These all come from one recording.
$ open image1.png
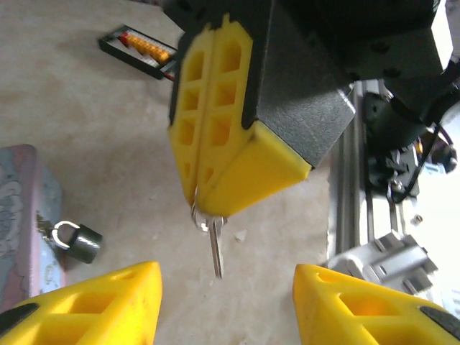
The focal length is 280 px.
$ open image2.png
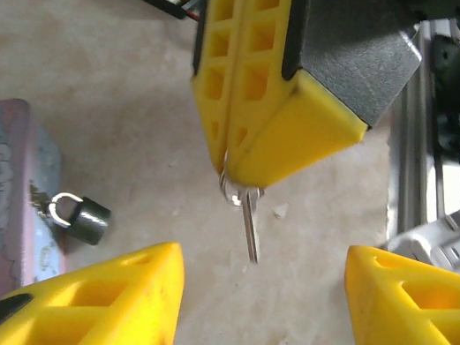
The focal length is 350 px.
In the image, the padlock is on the left.
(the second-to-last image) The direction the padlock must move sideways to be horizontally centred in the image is right.
